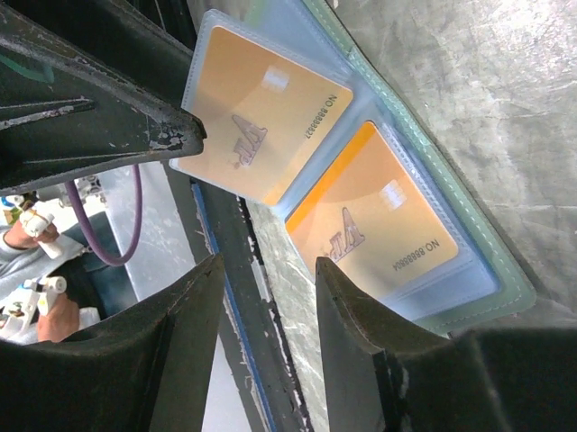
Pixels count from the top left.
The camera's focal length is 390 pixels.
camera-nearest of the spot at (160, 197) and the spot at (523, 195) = spot at (523, 195)
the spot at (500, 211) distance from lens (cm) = 11.9
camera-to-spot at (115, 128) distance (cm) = 13.0
